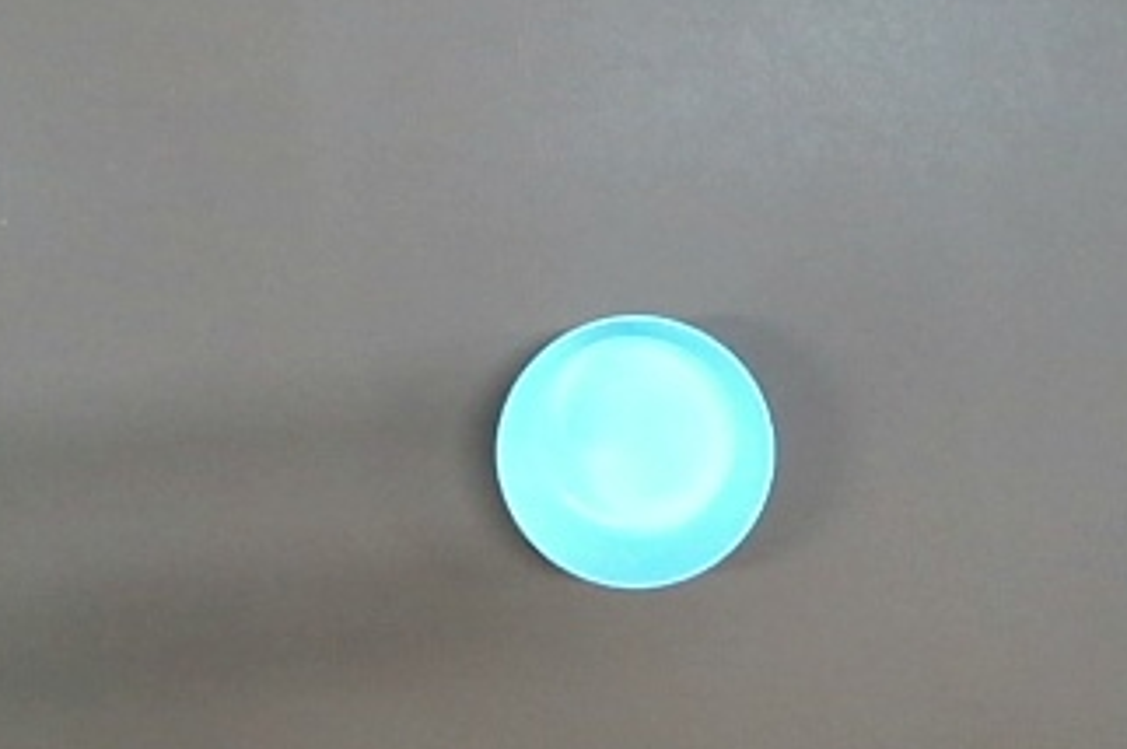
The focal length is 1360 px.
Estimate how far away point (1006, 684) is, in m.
0.639
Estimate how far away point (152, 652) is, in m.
0.652
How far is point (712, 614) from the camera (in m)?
0.640
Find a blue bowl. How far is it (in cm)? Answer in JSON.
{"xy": [631, 428], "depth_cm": 62.1}
